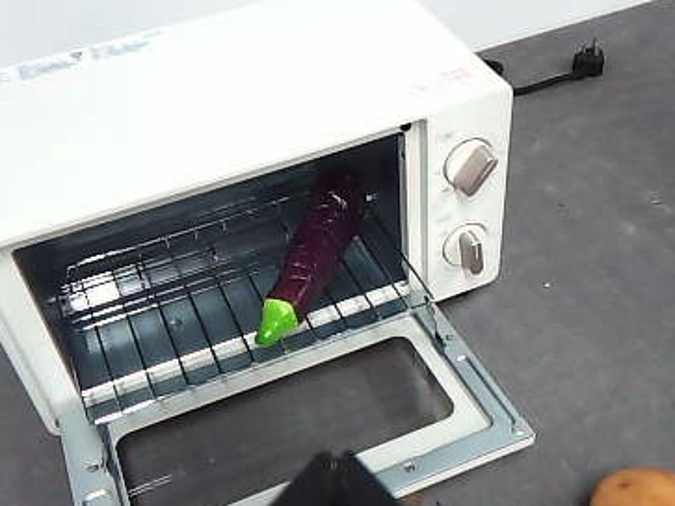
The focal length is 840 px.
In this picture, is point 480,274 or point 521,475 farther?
point 480,274

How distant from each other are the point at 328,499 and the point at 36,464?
558 millimetres

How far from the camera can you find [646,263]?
2.342ft

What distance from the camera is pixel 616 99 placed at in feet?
2.941

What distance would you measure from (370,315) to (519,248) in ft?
0.568

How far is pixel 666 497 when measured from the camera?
0.487m

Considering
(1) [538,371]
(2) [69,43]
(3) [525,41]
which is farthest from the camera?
(3) [525,41]

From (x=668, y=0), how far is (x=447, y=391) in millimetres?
691

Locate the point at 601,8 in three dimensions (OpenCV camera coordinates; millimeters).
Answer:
(314, -290, 1031)

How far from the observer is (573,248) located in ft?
2.411

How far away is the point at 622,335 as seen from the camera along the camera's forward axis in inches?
25.80

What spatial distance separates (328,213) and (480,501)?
234 mm

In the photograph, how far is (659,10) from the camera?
3.367 feet

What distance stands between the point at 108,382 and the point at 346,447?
0.578 feet

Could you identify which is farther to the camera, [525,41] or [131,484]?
[525,41]

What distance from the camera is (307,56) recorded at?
0.604m

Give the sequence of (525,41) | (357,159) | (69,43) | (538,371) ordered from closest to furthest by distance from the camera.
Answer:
(538,371)
(357,159)
(69,43)
(525,41)

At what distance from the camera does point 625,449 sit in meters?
0.578

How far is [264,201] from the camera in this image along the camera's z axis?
2.425ft

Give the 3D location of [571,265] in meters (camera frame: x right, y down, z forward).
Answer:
(0.199, 0.011, 0.719)

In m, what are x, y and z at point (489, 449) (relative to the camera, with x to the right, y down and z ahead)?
(0.097, 0.125, 0.531)

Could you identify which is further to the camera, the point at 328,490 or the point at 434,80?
the point at 434,80

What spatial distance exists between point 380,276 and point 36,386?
0.273 m
